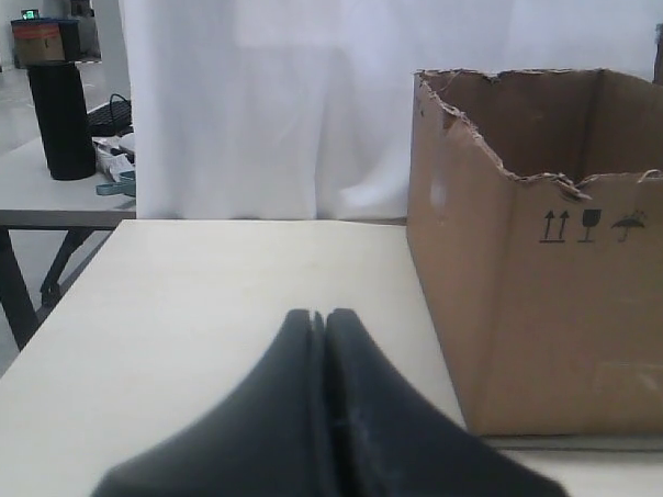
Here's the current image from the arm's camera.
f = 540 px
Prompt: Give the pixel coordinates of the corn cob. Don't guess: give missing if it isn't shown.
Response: missing

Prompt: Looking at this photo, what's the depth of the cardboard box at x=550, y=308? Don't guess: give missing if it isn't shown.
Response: 33.7 cm.

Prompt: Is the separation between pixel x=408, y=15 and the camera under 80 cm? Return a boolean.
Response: True

